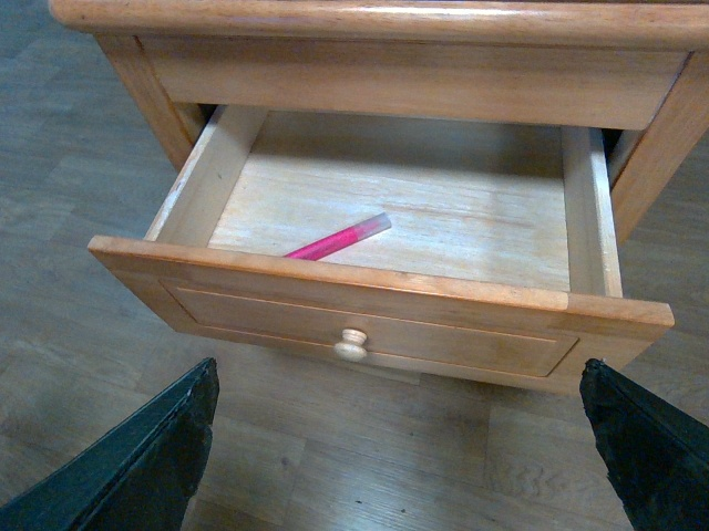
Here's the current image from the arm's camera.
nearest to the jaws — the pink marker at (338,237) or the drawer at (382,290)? The drawer.
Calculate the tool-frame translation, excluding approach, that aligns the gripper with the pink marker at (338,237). Left 1.0 inches, then down 4.2 inches.
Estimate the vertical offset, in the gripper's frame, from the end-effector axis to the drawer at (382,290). Down 2.9 inches.
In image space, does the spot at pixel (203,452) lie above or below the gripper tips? Below.
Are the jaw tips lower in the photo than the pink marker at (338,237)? Yes.
